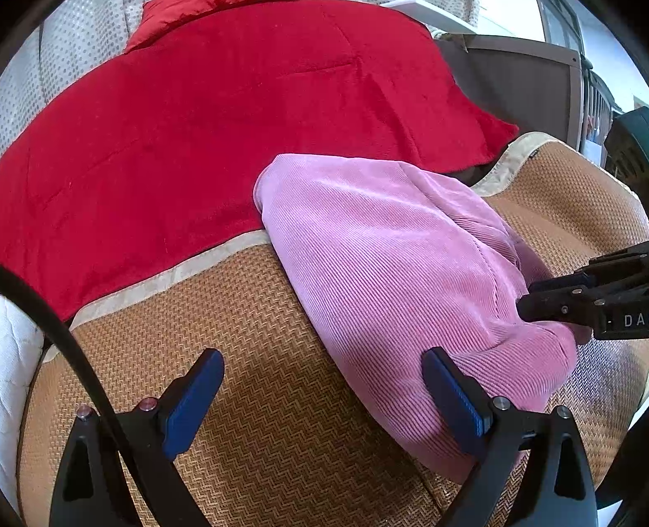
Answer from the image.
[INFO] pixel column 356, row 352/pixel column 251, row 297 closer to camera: pixel column 356, row 352
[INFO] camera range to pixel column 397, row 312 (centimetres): 11.3
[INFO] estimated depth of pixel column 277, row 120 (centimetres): 34.4
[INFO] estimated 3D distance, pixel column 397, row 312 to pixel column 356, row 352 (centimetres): 2.7
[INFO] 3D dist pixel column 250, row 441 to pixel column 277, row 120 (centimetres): 39.8
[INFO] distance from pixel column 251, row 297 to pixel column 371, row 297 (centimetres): 14.6
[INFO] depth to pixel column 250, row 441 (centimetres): 12.9
